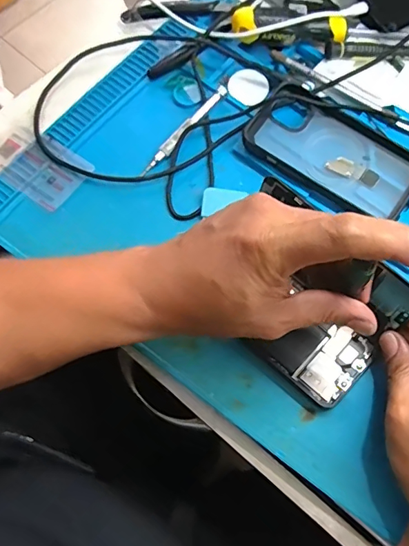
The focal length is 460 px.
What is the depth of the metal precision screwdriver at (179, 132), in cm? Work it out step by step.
Opposite edges: (224, 85), (142, 175)
Real span across the line of sight ~ 10.6 cm
Span in pixels = sqrt((224 - 142)**2 + (175 - 85)**2) = 122 px
Distance from the camera = focal length * real span / span in pixels = 460 * 10.6 / 122 = 40.0 cm
